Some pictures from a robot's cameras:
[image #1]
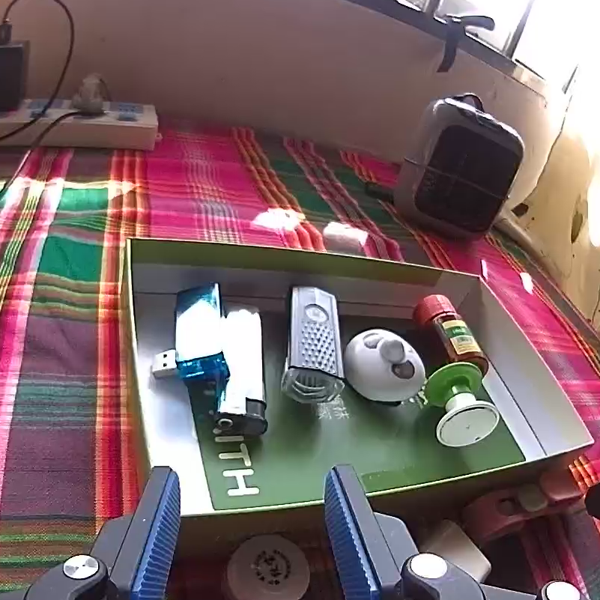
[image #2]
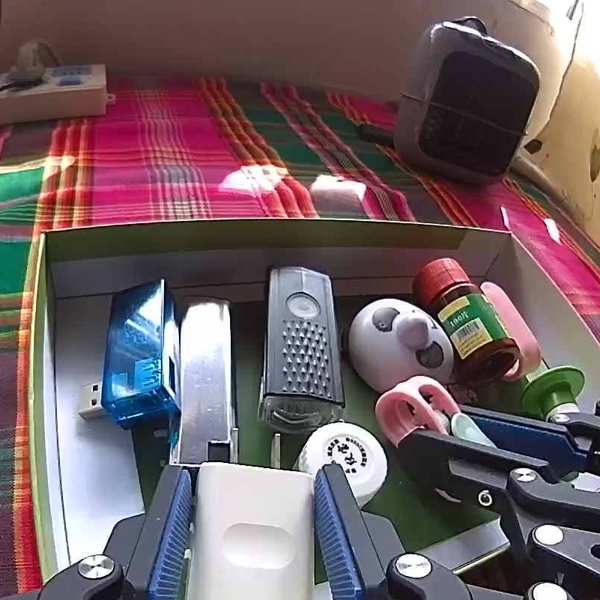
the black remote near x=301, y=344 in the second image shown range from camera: 158 millimetres
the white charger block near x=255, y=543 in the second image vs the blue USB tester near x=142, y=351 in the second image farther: The blue USB tester
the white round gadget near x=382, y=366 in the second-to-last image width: 44 millimetres
